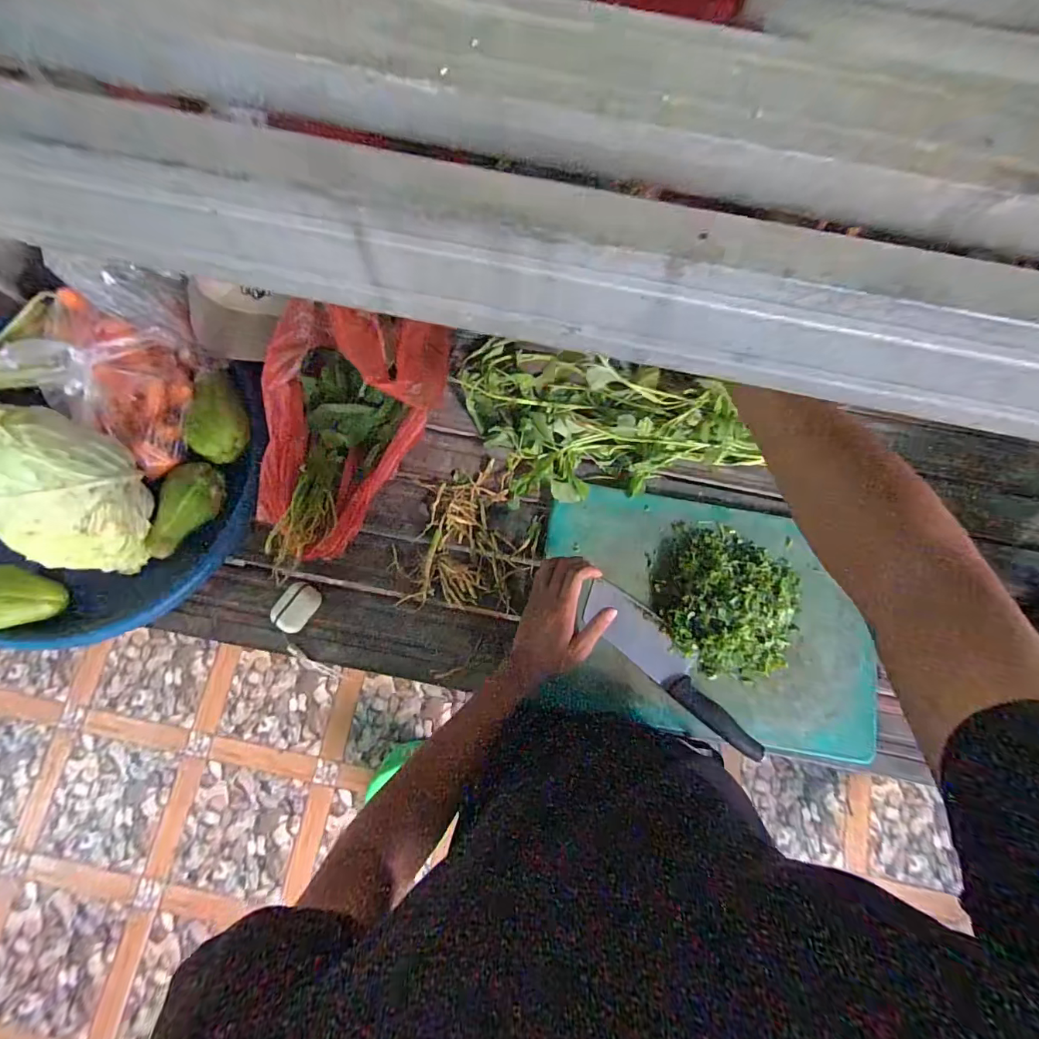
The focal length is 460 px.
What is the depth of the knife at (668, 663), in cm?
58.8
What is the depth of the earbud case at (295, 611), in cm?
59.4
